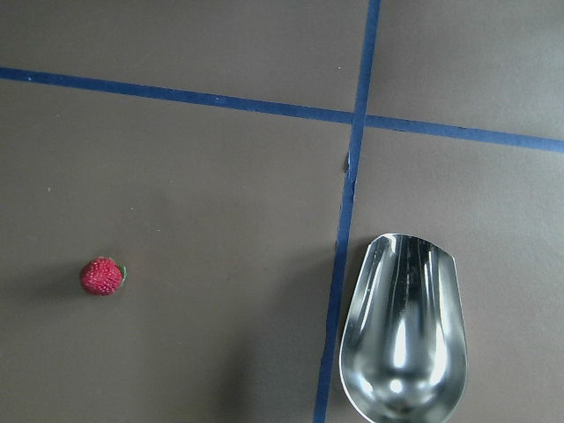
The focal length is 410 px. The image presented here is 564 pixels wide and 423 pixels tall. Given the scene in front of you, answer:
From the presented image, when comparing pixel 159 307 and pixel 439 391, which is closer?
pixel 439 391

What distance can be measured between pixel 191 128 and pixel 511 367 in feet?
1.112

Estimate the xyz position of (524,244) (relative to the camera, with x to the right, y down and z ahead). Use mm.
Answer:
(205, 29, 345)

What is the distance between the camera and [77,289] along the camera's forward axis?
0.348 metres

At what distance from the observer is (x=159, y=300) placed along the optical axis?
1.139 ft

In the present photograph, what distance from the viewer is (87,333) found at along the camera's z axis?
34.7cm

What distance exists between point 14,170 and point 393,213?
0.328 metres

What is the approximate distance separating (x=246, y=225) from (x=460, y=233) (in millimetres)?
182

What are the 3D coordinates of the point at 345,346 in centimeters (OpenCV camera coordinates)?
(4.8, 10.6, 31.7)

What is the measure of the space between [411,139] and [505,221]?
10.5 cm

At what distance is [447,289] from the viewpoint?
323mm

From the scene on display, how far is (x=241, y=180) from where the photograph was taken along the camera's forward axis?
0.348 m

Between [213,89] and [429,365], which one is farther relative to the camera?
[213,89]

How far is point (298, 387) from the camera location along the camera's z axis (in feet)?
1.131

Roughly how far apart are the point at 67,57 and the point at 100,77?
3.4cm

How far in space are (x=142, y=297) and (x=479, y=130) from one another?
320 mm

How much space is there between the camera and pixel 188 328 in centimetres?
34.7

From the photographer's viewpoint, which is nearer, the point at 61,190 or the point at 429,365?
the point at 429,365

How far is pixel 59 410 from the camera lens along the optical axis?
0.346 m

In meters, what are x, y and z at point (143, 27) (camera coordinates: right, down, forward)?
(-0.121, -0.158, 0.351)

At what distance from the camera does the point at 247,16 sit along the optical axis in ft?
1.150
